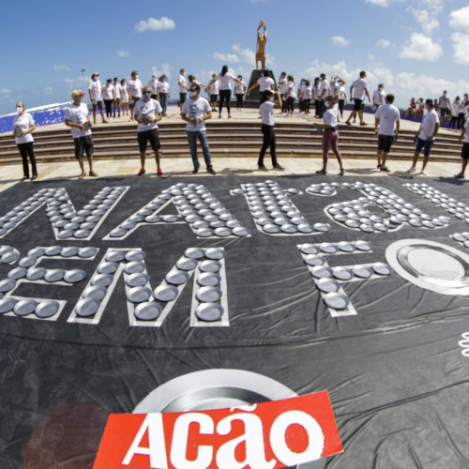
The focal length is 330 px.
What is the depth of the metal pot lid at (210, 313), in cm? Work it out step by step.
Opposite edges: (195, 312), (222, 312)
True span: about 32.6 cm
Span in pixels = 222 - 195 = 27 px
Distance = focal length * true span / span in pixels = 330 * 32.6 / 27 = 398.4 cm
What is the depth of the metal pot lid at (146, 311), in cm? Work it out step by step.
Opposite edges: (134, 311), (161, 311)
True span: about 32.8 cm
Span in pixels = 161 - 134 = 27 px
Distance = focal length * true span / span in pixels = 330 * 32.8 / 27 = 400.9 cm
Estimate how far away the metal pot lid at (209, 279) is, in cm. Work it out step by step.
Opposite edges: (196, 279), (219, 279)
True span: about 32.3 cm
Span in pixels = 219 - 196 = 23 px
Distance = focal length * true span / span in pixels = 330 * 32.3 / 23 = 463.4 cm
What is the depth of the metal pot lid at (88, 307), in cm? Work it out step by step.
Opposite edges: (74, 308), (98, 308)
True span: about 28.7 cm
Span in pixels = 98 - 74 = 24 px
Distance = focal length * true span / span in pixels = 330 * 28.7 / 24 = 394.6 cm
